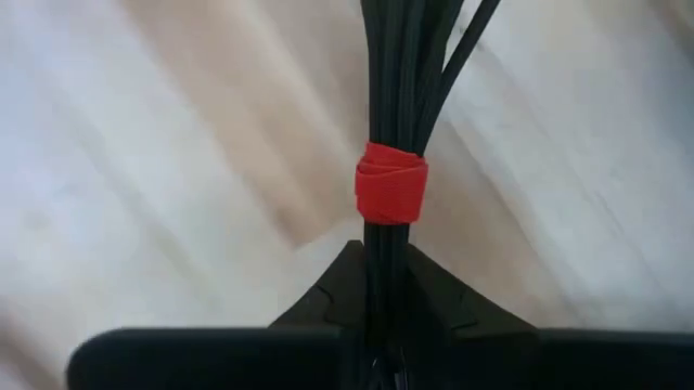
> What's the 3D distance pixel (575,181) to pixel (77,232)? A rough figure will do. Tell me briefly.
The 3D distance between pixel (575,181) and pixel (77,232) comes to 22 cm.
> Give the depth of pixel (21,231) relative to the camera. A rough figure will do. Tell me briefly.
The camera's distance to pixel (21,231) comes out to 17 cm.
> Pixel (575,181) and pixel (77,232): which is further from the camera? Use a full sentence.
Measured from the camera, the farther of pixel (575,181) and pixel (77,232) is pixel (77,232).
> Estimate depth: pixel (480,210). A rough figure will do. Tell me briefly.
The z-distance from the camera to pixel (480,210) is 14 cm.
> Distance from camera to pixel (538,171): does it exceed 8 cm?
yes
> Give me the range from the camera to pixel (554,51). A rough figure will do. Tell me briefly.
In camera coordinates, pixel (554,51) has a depth of 13 cm.
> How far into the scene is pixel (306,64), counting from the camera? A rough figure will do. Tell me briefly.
The depth of pixel (306,64) is 14 cm.
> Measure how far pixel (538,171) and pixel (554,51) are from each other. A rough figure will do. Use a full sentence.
In the real scene, pixel (538,171) and pixel (554,51) are separated by 4 cm, point to point.
